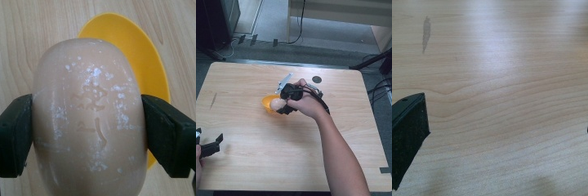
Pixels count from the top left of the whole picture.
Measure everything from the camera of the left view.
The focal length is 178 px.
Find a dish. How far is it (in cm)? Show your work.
Location: (135, 49)
Endpoints: (93, 18), (167, 84)
Span in pixels = sqrt((167 - 93)^2 + (84 - 18)^2) = 99 px
Real span: about 8.2 cm
Depth = focal length * real span / span in pixels = 178 * 8.2 / 99 = 14.7 cm
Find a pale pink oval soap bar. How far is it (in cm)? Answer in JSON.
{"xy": [88, 118], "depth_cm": 7.5}
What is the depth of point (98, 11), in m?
0.207
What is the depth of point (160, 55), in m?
0.197
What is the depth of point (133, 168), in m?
0.079
